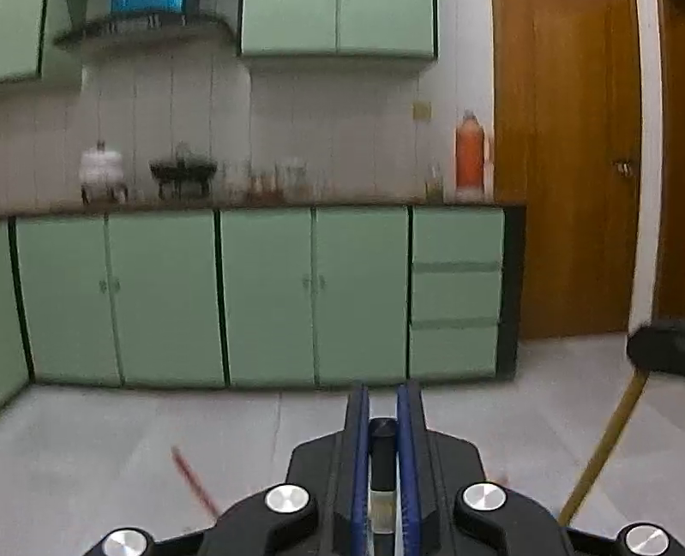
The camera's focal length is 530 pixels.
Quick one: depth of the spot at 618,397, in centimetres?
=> Depth: 193cm.
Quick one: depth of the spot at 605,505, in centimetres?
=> Depth: 126cm.
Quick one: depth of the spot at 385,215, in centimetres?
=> Depth: 195cm.
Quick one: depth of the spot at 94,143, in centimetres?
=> Depth: 236cm.
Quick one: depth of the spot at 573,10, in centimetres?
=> Depth: 231cm.
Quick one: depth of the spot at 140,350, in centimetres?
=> Depth: 204cm.
